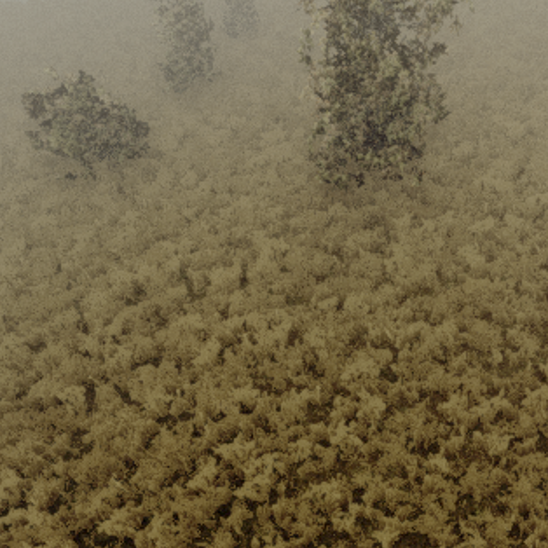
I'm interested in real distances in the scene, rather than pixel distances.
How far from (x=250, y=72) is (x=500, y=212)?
14.8 meters

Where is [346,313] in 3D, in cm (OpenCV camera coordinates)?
(150, 80, 1102)

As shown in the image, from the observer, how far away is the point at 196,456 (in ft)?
30.9

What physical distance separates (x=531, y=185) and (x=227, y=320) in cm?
821

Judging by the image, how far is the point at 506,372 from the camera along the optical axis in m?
9.31

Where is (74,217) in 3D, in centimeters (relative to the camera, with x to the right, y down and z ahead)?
(-535, -151, 1662)

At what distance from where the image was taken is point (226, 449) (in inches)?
346

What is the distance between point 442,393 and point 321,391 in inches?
84.6

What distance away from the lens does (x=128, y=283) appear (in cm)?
1325

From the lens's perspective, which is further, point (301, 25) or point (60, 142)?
point (301, 25)

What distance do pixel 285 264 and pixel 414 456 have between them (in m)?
5.88

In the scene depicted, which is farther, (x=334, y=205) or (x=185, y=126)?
(x=185, y=126)

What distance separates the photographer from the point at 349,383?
9.66 metres

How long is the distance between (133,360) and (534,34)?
1971cm

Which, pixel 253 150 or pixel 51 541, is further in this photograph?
pixel 253 150

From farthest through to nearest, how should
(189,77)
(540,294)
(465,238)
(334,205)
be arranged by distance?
(189,77) → (334,205) → (465,238) → (540,294)

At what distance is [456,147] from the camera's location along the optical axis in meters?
15.7

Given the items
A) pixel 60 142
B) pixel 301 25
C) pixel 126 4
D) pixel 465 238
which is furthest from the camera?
pixel 126 4

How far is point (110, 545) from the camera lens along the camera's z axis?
824cm

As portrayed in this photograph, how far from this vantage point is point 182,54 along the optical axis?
22505 millimetres

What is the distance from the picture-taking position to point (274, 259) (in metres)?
13.6

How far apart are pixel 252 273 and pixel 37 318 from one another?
5.06 m

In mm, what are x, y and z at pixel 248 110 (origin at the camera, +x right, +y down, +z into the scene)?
(-724, -5692, 20380)
